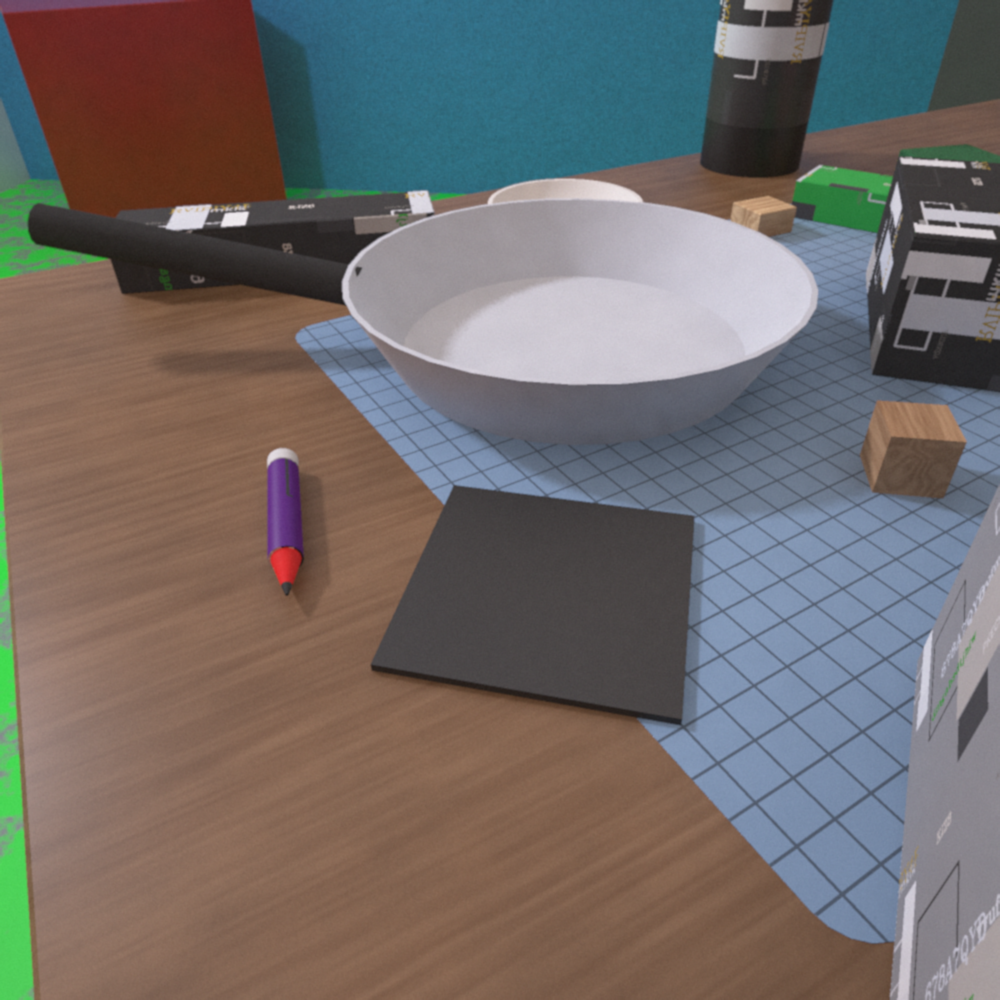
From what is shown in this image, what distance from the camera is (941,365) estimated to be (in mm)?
392

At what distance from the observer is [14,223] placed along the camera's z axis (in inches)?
127.99

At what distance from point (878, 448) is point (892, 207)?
0.665 feet

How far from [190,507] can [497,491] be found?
12.9cm

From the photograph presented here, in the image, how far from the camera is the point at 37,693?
253mm

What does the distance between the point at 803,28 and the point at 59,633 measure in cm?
66.6

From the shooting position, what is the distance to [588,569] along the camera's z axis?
290 mm

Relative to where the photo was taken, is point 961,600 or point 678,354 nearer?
point 961,600

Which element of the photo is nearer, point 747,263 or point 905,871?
point 905,871

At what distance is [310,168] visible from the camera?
11.507 feet

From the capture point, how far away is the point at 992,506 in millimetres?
213

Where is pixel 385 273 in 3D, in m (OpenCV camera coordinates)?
(-0.065, -0.128, 0.444)

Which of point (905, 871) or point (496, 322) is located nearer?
point (905, 871)

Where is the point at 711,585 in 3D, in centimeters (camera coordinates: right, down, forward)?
(7.7, 3.1, 28.7)

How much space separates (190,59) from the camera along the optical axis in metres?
2.794

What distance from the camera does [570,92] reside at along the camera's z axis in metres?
3.150

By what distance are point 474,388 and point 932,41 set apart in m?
3.383
